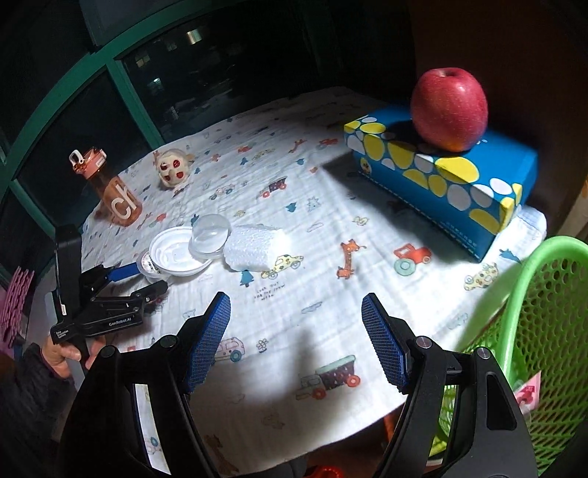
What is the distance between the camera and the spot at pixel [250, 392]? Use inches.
7 inches, roughly.

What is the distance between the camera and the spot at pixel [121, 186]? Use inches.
16 inches, roughly.

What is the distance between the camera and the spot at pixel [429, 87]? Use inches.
6 inches, roughly.

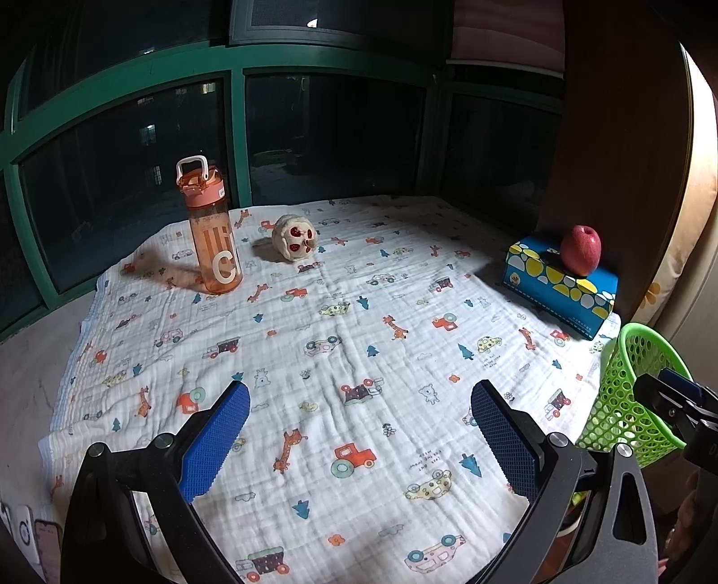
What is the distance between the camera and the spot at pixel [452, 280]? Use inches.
19 inches, roughly.

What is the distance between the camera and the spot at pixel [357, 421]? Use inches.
11 inches, roughly.

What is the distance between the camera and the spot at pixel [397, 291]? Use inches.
18 inches, roughly.

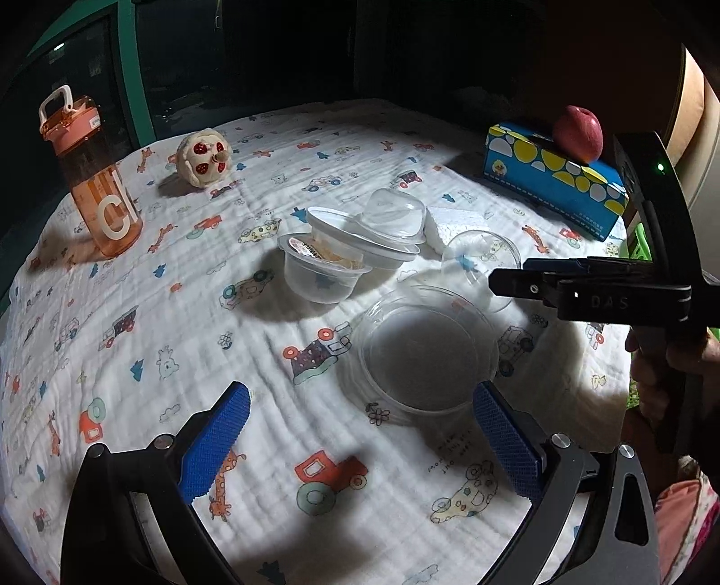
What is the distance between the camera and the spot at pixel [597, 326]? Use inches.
8 inches, roughly.

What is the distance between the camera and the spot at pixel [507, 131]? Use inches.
11 inches, roughly.

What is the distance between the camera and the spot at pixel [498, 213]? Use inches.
12 inches, roughly.

